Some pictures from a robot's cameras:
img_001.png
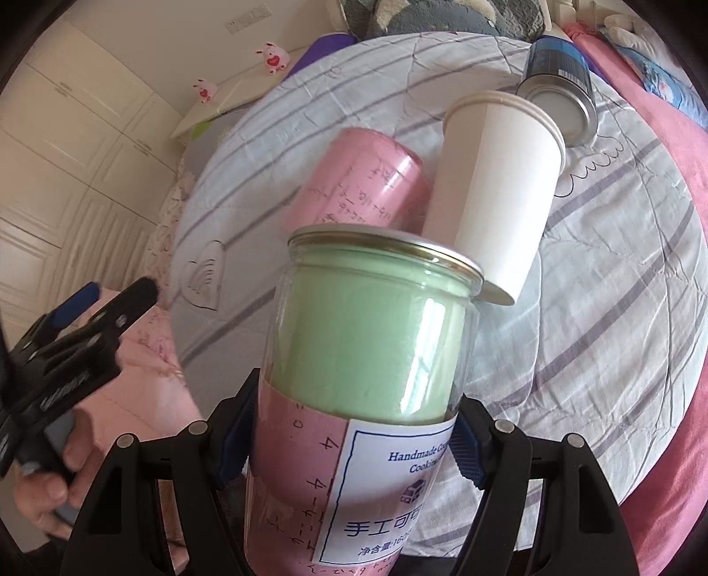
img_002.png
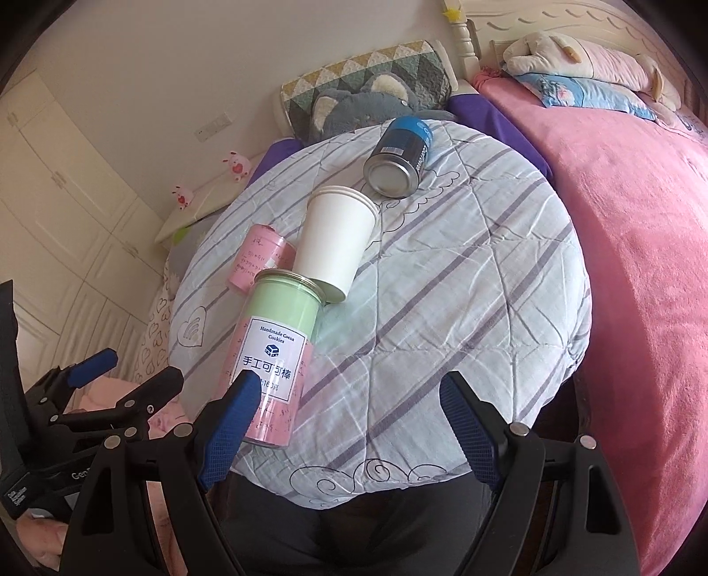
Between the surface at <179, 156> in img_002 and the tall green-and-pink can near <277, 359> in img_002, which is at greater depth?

the surface at <179, 156> in img_002

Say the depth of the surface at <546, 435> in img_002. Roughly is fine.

48 cm

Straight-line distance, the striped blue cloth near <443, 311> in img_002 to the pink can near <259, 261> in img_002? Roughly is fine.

17 cm

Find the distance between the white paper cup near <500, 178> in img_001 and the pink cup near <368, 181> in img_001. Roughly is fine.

6 cm

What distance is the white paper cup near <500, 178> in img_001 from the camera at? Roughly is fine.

9 cm

